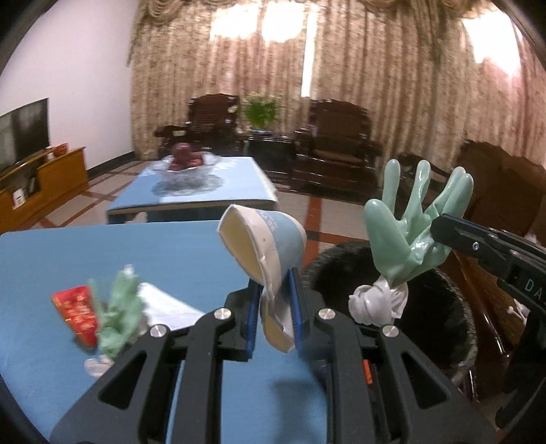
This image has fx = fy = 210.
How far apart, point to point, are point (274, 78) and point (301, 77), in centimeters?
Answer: 34.4 cm.
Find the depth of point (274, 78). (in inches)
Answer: 86.0 in.
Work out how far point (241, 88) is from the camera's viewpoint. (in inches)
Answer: 91.3 in.
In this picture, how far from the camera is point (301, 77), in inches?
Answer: 83.5 in.
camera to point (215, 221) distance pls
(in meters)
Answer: 0.500 m.
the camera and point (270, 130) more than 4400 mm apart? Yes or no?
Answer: No.
